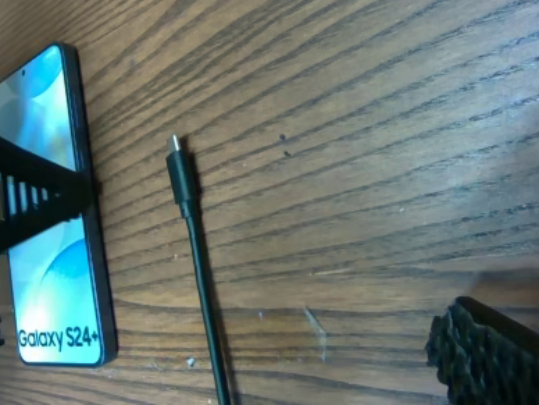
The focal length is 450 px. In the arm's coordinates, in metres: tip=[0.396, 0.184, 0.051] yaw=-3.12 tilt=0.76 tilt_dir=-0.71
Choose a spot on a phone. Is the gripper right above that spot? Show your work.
Phone: pixel (67, 336)
Where the gripper would land: (337, 269)
Offset right in the image ≈ -0.133 m
Offset up in the image ≈ -0.047 m
Image right, in the arm's axes = (cos(yaw), sin(yaw)) = (cos(-3.12), sin(-3.12)) = (-1.000, -0.022)
Image up, in the arm's axes = (-sin(yaw), cos(yaw)) = (0.022, -1.000)
Move = offset right × image right + offset up × image up = -0.133 × (-1.000, -0.022) + (-0.047) × (0.022, -1.000) = (0.132, 0.050) m
New position = tip + move = (0.396, 0.184) + (0.132, 0.050) = (0.528, 0.234) m
Length of the move = √(0.132² + 0.050²) = 0.141 m
Lined up (within 0.02 m)? 0.141 ≥ 0.02, so no
